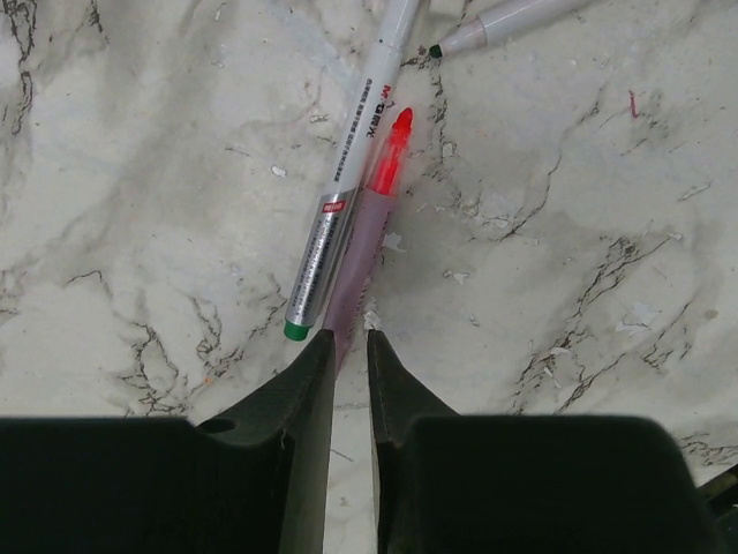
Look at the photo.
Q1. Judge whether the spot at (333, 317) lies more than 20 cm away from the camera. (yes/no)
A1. no

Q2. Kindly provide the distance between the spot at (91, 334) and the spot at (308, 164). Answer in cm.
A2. around 11.2 cm

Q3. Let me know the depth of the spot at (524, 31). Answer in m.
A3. around 0.128 m

